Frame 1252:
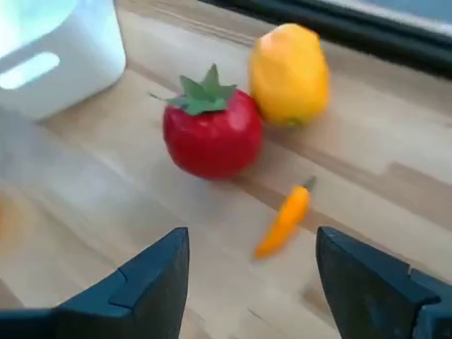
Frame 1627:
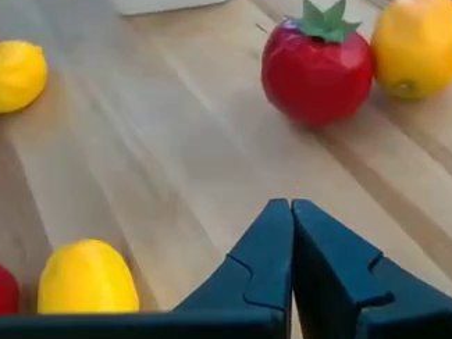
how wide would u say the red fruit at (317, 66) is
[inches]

About 2.6 inches

